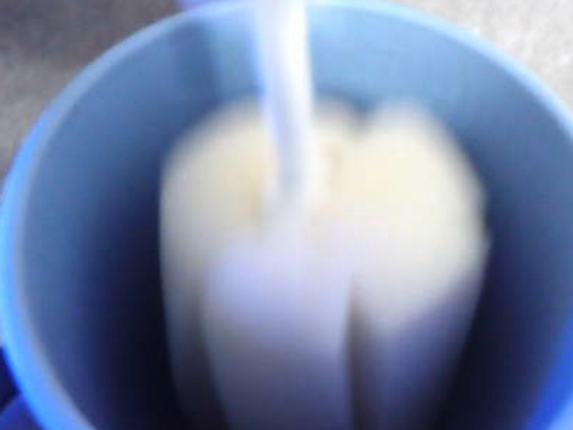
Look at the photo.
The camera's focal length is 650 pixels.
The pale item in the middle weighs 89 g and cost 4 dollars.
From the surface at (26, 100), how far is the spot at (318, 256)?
88 mm
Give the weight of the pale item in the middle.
89 g
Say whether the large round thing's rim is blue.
Yes, its rim is blue.
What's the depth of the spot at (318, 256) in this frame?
92 mm
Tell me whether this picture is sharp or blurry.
blurry
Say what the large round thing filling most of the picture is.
a cup or bucket-like container
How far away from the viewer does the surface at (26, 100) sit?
145 mm
